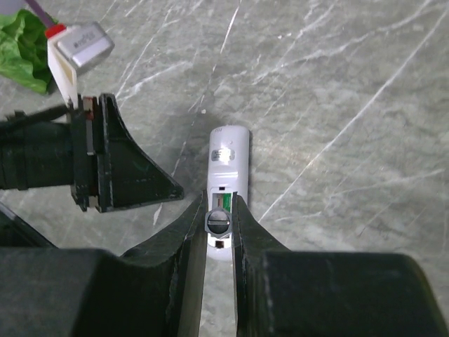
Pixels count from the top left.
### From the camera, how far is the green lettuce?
~41.0 cm

